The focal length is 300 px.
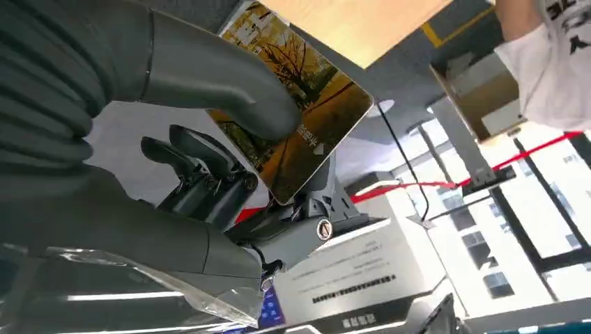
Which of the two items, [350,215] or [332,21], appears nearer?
[332,21]

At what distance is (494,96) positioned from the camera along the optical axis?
93.51 inches

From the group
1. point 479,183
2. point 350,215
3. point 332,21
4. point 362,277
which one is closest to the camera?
point 332,21

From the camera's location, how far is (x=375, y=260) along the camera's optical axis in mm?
4038

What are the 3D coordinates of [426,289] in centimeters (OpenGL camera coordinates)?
(159.5, -147.1, -366.1)

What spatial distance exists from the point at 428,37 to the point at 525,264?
10.445 ft

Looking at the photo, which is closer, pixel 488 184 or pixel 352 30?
pixel 352 30

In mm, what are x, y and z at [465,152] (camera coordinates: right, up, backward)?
(1610, 161, -2846)

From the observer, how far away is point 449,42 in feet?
7.21

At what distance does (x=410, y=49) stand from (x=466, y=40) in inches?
21.61

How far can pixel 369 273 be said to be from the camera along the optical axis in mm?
4056

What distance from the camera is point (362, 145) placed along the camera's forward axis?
3539 mm

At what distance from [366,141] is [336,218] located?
8.502ft

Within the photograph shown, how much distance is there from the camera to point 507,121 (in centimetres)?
201.0

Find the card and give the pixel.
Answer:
[300, 104]

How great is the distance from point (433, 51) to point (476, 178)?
1.28 metres

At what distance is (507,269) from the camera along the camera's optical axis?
3.70 meters

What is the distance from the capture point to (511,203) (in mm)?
3767
